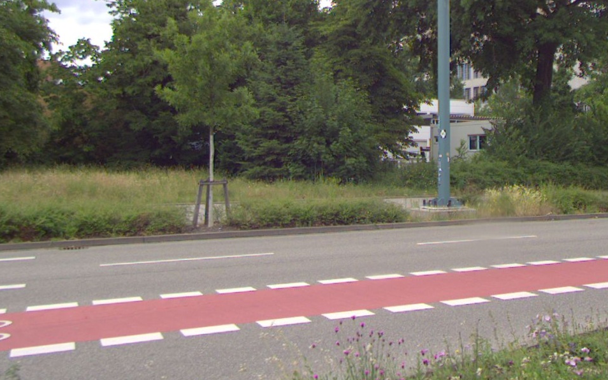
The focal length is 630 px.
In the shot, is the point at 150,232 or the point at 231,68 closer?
the point at 150,232

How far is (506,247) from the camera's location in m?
10.8

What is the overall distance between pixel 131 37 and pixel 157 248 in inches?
887

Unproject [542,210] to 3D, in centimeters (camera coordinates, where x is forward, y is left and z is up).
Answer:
(1750, -669, -56)

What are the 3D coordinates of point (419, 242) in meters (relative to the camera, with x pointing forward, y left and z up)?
(11.79, -2.18, -0.94)

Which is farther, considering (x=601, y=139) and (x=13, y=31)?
(x=601, y=139)

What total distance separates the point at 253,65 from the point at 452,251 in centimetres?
2237

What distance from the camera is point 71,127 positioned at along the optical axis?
104 feet

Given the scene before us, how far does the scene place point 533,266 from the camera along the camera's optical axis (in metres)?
8.78

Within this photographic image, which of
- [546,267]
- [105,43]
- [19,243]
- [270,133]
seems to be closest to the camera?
[546,267]

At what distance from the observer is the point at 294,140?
81.8ft

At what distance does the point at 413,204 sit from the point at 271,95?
1111cm

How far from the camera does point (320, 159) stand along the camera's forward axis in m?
25.6

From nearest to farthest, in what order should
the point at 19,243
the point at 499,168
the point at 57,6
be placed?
1. the point at 19,243
2. the point at 499,168
3. the point at 57,6

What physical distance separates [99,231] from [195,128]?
2340 centimetres

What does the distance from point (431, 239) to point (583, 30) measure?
1715 cm

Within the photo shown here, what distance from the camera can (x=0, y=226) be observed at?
502 inches

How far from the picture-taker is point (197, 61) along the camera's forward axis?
13.8 m

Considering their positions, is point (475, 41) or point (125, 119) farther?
point (125, 119)

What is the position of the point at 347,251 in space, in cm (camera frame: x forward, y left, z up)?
(1071, -73, -99)

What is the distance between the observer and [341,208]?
15.5 m

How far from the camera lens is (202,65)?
13.7 m

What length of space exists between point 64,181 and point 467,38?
61.9 ft
